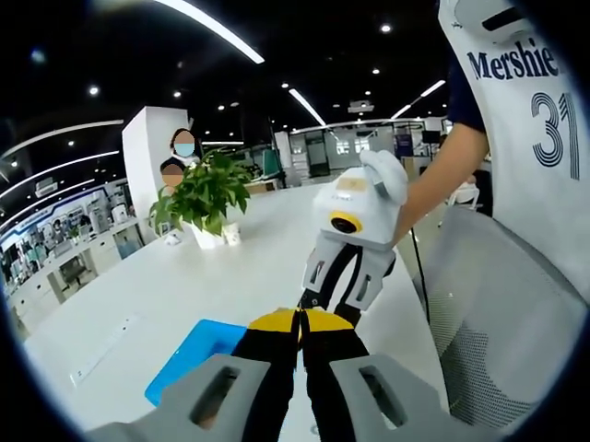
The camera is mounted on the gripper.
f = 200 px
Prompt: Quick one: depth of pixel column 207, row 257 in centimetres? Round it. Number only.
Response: 60

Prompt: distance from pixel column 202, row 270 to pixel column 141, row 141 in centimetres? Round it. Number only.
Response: 326

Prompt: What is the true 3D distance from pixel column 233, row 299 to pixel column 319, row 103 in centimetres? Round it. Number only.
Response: 517

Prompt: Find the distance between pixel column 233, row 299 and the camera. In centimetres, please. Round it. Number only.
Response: 37

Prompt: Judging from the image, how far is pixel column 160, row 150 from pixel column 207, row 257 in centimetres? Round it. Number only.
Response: 310

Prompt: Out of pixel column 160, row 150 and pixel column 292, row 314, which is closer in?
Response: pixel column 292, row 314

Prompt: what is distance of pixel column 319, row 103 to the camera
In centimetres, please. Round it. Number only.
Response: 434

